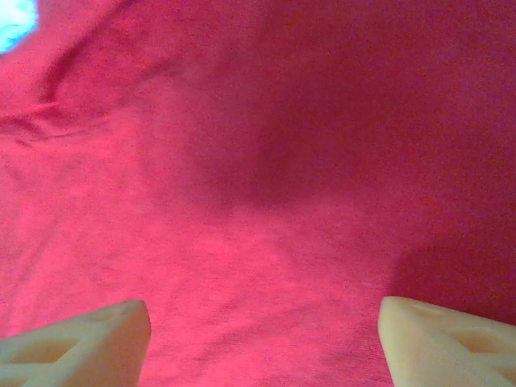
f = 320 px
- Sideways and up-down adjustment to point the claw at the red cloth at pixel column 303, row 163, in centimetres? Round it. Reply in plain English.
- Shift it 1cm to the right and 3cm up.
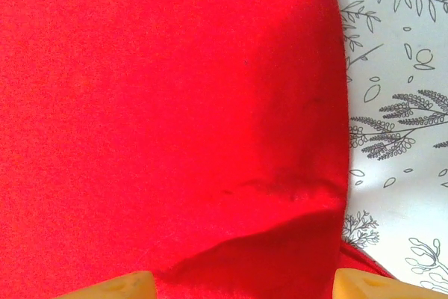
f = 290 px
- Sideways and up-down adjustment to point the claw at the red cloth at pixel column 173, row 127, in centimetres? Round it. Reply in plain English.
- Shift it 4cm to the left and 2cm up.
